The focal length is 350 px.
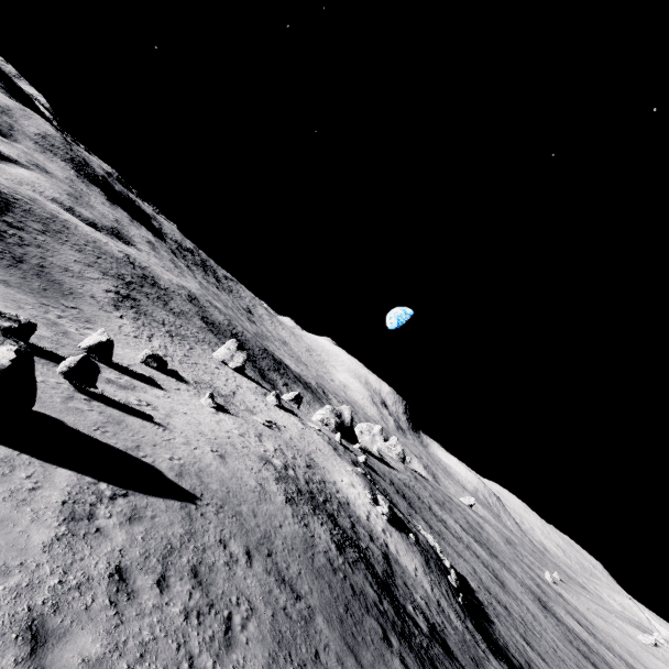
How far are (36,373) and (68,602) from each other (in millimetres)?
13326

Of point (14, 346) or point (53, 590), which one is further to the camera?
point (14, 346)

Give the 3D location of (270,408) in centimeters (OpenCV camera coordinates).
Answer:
(-928, 1083, 5046)

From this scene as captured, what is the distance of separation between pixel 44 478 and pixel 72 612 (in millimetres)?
4162

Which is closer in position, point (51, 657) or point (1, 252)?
point (51, 657)

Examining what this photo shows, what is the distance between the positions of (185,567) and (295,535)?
7.58 m

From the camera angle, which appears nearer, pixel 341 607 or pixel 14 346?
pixel 14 346

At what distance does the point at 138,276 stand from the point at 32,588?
76824 millimetres

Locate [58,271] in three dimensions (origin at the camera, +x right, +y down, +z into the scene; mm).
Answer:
(-35173, -7933, 45156)

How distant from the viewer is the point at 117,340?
3924cm

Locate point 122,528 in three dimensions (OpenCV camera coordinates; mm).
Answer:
(-5545, 5107, 9132)

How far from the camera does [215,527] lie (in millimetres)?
12045

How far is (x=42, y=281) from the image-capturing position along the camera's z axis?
3933 cm

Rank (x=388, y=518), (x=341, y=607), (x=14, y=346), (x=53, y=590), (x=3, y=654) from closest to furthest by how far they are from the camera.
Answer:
(x=3, y=654), (x=53, y=590), (x=14, y=346), (x=341, y=607), (x=388, y=518)

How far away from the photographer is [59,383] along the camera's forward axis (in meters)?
16.3

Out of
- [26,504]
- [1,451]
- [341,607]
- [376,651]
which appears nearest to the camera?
[26,504]

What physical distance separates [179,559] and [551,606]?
335 feet

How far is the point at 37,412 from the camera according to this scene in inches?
477

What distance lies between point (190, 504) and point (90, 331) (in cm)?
3205

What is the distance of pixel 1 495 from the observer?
7817 millimetres

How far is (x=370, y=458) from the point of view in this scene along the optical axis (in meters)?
74.0

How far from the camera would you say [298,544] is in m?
15.3

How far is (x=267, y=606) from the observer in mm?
10055
